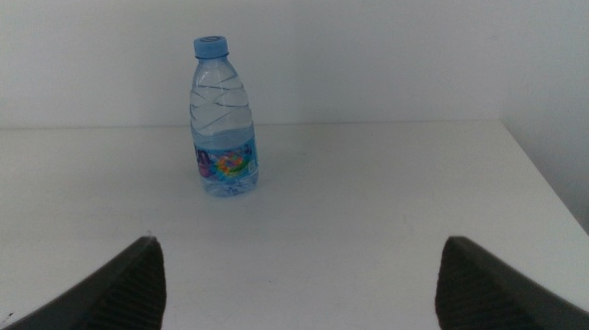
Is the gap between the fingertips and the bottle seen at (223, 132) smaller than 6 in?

no

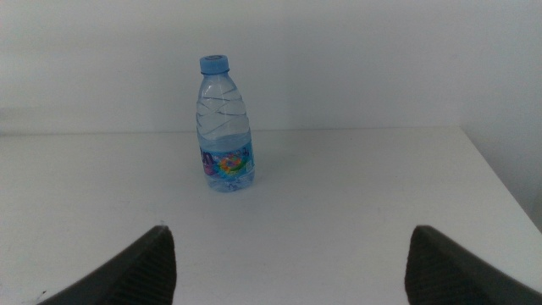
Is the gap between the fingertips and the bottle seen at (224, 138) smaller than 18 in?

yes

